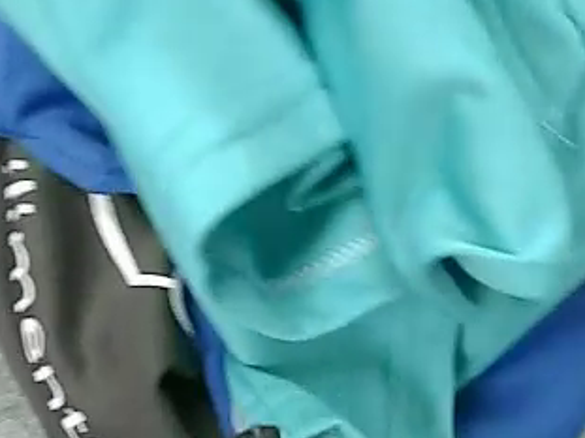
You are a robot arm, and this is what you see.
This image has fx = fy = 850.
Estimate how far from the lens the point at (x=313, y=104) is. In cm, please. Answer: 16.6 centimetres
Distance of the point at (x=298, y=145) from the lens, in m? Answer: 0.165 metres
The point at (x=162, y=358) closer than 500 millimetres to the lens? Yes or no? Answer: yes
